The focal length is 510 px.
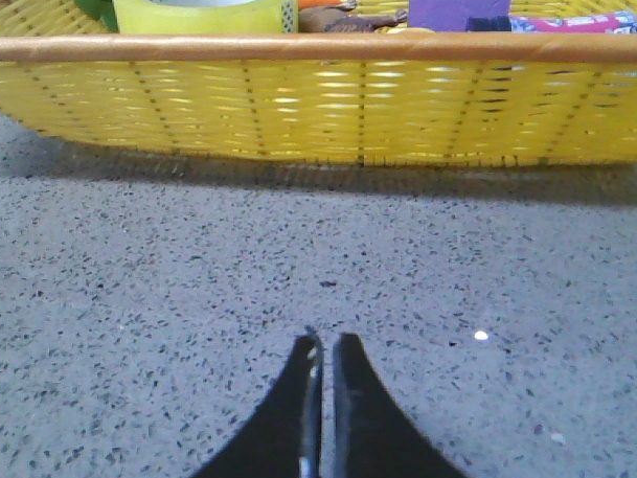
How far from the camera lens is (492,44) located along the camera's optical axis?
0.175m

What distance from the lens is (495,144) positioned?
224mm

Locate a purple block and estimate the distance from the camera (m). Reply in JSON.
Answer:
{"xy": [457, 9], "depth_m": 0.312}

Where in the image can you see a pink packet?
(579, 25)

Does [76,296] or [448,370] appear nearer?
[448,370]

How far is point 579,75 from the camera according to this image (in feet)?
0.598

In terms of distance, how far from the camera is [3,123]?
0.300 meters

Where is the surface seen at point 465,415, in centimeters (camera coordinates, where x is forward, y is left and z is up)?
(15.1, -4.3, -5.2)

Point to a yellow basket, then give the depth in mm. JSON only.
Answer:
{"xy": [330, 107], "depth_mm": 211}

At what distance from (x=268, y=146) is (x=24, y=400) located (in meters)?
0.141

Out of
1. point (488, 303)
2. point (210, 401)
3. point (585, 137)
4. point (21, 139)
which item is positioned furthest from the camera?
point (21, 139)

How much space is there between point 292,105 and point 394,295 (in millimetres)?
89

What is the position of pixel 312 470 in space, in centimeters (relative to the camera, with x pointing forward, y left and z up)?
(6.9, 0.1, -3.1)

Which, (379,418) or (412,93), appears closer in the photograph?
(379,418)

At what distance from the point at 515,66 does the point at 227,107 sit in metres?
0.115

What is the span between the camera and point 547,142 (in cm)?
22.0

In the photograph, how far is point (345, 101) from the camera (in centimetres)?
20.8

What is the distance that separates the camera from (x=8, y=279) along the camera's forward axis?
199 mm

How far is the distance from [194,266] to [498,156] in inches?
5.61

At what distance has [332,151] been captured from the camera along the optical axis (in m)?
0.240
